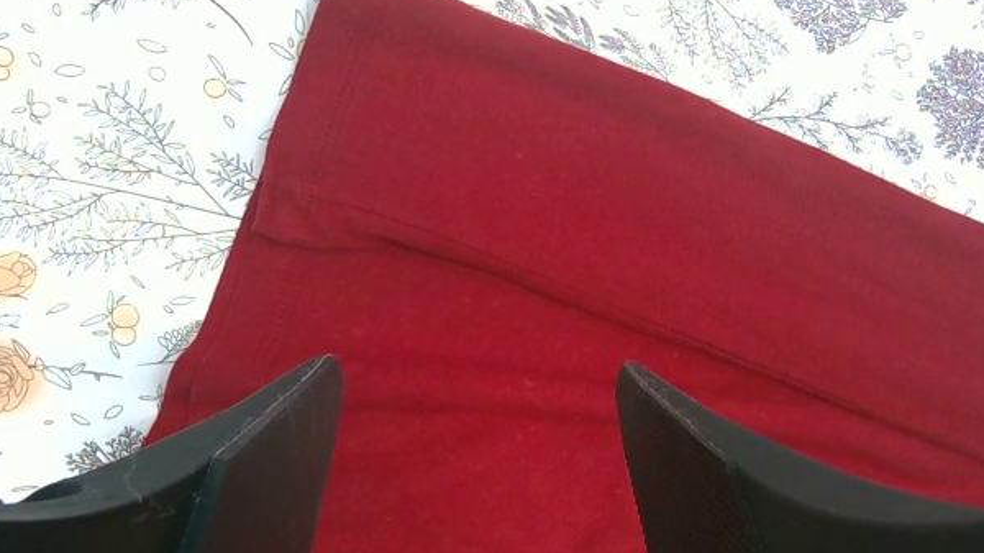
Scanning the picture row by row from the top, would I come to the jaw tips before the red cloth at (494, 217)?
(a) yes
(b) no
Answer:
b
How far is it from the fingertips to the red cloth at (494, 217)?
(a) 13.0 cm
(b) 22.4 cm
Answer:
a
